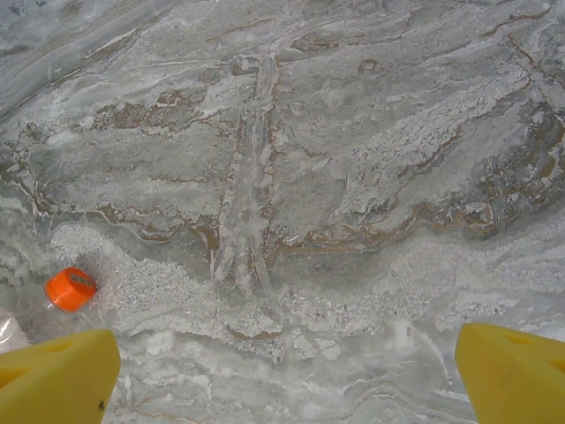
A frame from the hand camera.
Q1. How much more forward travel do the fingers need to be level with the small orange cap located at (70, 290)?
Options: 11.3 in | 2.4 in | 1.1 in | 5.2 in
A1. 5.2 in

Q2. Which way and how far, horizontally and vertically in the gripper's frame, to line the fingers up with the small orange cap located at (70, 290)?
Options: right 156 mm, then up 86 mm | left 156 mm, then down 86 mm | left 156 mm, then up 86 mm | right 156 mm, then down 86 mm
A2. left 156 mm, then down 86 mm

